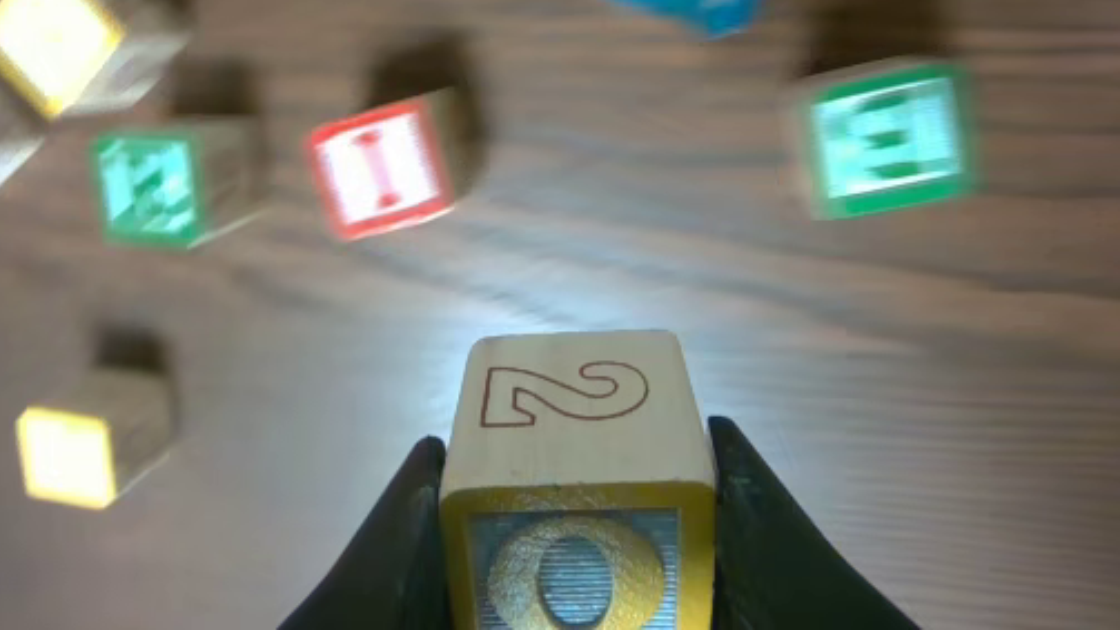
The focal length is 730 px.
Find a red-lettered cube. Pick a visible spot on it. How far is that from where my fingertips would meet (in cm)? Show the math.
Where the fingertips would meet: at (552, 491), depth: about 9.5 cm
Red-lettered cube: at (395, 152), depth: about 18.0 cm
Forward = object depth - fingertip depth = 18.0 - 9.5 = 8.5 cm
Right of the fingertips: about -3.9 cm
Down from the fingertips: about -5.3 cm
Distance = sqrt(forward^2 + right^2 + down^2) = sqrt(8.5^2 + (-3.9)^2 + (-5.3)^2) = 10.7 cm
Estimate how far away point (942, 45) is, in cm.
18.0
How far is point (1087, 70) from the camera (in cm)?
17.6
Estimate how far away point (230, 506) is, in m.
0.259
